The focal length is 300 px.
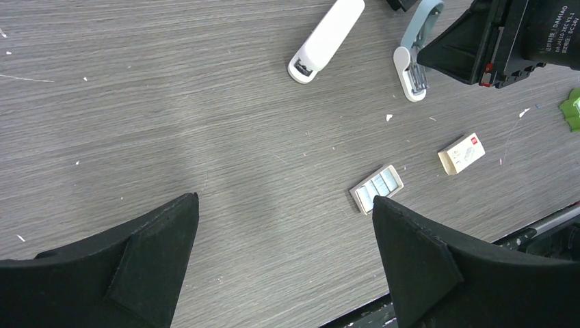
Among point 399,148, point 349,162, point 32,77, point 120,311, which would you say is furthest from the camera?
point 399,148

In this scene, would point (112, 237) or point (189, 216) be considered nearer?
point (112, 237)

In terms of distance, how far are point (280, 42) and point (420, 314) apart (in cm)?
28.5

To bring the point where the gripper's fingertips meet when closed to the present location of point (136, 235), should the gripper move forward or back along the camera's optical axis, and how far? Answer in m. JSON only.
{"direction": "back", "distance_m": 0.059}

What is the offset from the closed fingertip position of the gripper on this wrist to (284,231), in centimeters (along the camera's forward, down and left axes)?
(14.6, 4.7, 0.3)

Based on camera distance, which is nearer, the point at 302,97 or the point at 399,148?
the point at 302,97

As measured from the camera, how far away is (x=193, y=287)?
265 mm

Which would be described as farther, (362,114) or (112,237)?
(362,114)

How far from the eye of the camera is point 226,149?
284 mm

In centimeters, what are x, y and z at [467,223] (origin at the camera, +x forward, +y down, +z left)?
(37.2, 7.3, -22.5)

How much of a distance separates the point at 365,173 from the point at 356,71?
0.384 ft

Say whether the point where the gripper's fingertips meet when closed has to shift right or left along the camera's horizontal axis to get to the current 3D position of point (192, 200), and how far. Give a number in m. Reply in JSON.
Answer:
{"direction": "left", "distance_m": 0.043}

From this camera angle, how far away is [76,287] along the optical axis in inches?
2.51

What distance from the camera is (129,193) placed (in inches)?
10.04

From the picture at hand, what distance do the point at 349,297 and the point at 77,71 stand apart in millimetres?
336

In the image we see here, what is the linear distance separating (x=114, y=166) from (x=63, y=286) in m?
0.220

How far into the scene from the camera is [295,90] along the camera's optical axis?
312 mm

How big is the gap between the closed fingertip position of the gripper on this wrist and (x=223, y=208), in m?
0.145

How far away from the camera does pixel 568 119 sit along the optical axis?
444 millimetres

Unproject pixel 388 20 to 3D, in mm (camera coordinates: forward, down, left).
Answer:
(357, -178, -120)

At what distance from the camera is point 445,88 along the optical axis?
1.238ft

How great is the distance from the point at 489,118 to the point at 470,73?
6.48 inches

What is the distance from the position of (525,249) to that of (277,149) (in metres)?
0.363

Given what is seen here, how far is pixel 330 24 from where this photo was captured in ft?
0.915

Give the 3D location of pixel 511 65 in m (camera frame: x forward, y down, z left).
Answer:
(0.237, -0.081, -0.180)

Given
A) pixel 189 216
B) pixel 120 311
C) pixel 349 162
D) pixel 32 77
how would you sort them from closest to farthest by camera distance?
pixel 120 311 < pixel 189 216 < pixel 32 77 < pixel 349 162

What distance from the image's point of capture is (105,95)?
255 mm
